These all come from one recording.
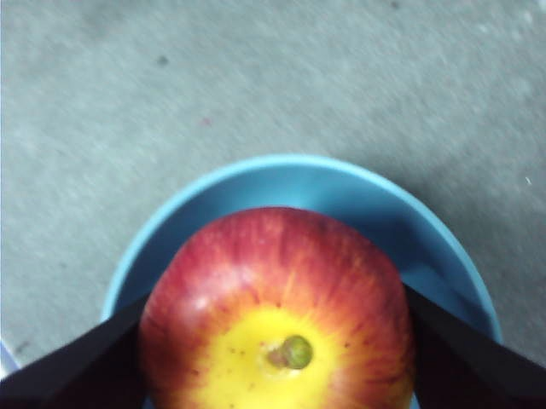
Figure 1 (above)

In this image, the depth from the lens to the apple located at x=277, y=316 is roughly nine centimetres.
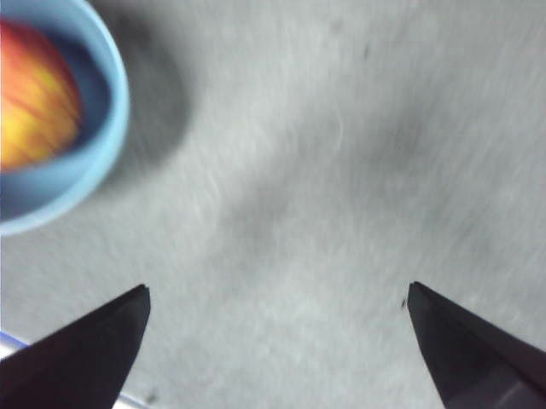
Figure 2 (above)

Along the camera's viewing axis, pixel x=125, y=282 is twenty-two centimetres out.
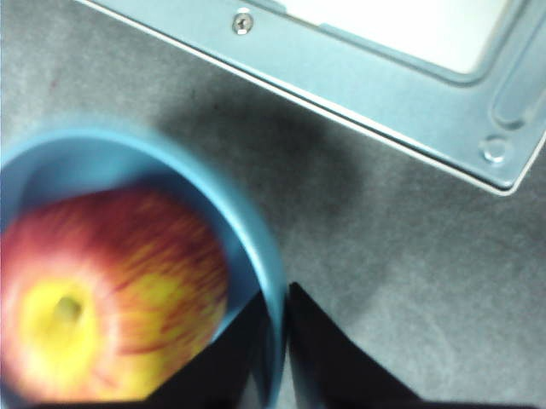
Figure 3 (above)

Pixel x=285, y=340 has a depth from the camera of ten centimetres.
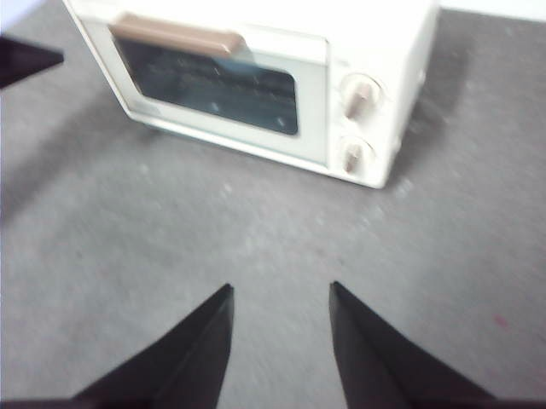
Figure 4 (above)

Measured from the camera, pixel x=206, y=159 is fifty-two centimetres away.
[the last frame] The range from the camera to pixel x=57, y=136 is fifty-seven centimetres.
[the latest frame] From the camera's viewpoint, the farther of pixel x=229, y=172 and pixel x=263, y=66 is pixel x=229, y=172.
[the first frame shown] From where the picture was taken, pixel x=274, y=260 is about nine centimetres away.
